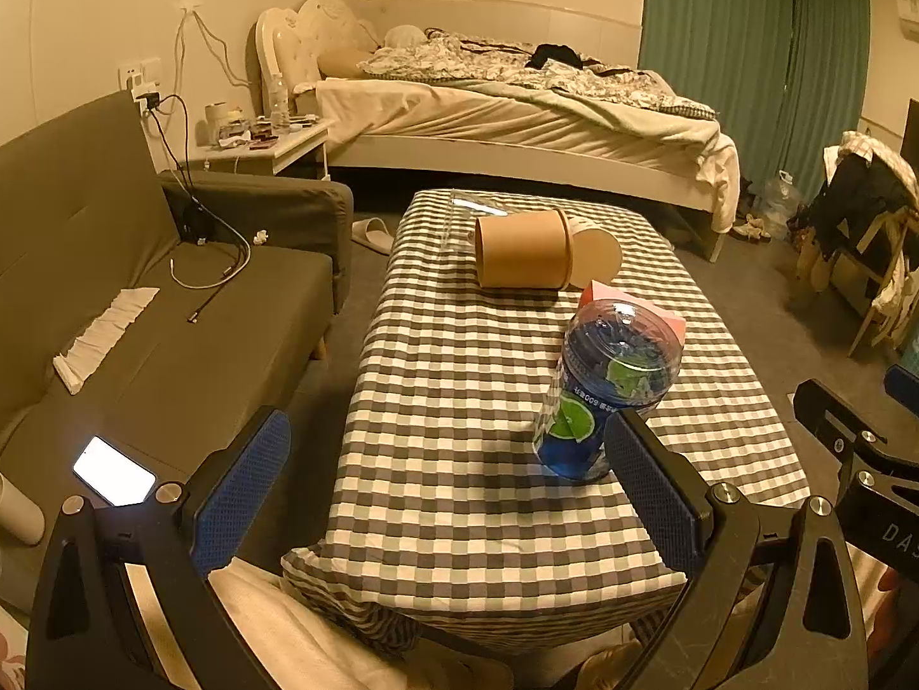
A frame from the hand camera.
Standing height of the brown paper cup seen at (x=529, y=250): 3 inches
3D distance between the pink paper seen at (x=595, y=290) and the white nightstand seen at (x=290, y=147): 42 inches
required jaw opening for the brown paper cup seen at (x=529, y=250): 4 inches
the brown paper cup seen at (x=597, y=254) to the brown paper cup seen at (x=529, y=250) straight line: 4 inches
